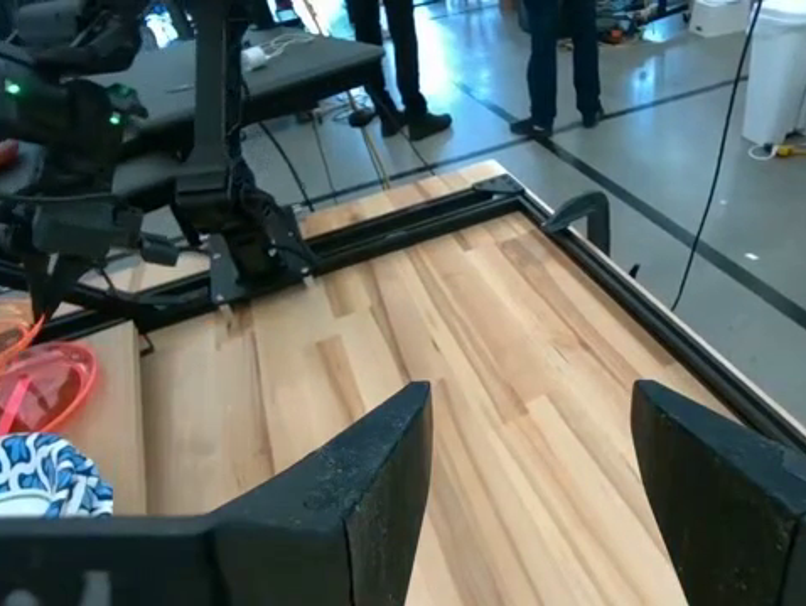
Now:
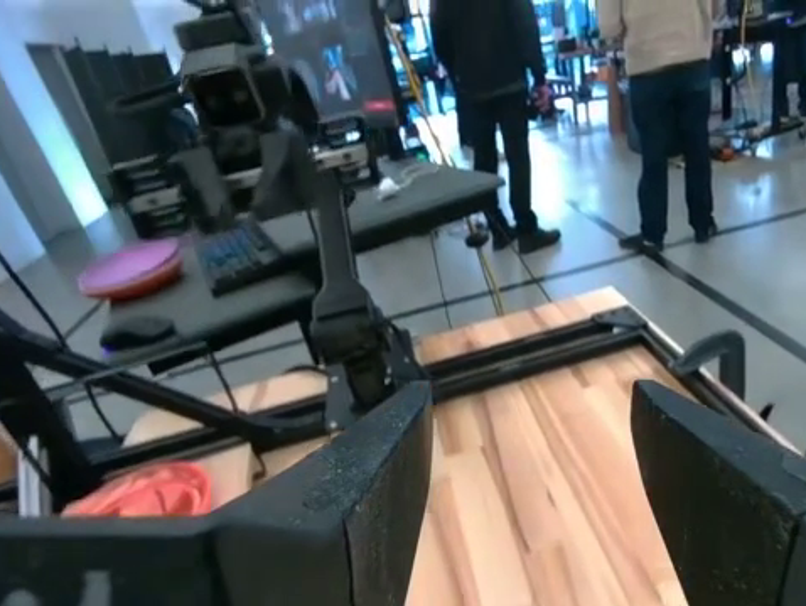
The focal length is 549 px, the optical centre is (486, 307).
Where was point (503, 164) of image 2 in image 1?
[388, 42]
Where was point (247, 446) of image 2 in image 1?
[129, 324]
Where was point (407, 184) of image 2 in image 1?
[278, 54]
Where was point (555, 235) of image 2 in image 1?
[446, 120]
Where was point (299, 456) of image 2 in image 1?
[188, 330]
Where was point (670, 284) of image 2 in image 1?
[558, 168]
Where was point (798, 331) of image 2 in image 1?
[670, 209]
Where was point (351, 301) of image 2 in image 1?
[225, 170]
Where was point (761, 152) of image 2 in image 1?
[647, 35]
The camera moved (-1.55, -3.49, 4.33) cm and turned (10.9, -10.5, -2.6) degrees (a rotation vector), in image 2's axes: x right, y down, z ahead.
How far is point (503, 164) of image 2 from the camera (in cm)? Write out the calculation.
Same point in image 1: (388, 42)
Lens distortion: small
Corrected for the turn = (388, 42) rotated by (-10.9, 10.5, 2.6) degrees = (502, 162)
Disparity in y = 162 - 164 = -2 px, too small to triangulate
Depth ≈ 325.0 cm
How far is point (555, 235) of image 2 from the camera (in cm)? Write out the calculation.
Same point in image 1: (446, 120)
Lens distortion: small
Corrected for the turn = (446, 120) rotated by (-10.9, 10.5, 2.6) degrees = (553, 231)
Disparity in y = 231 - 235 = -4 px, too small to triangulate
Depth ≈ 335.8 cm
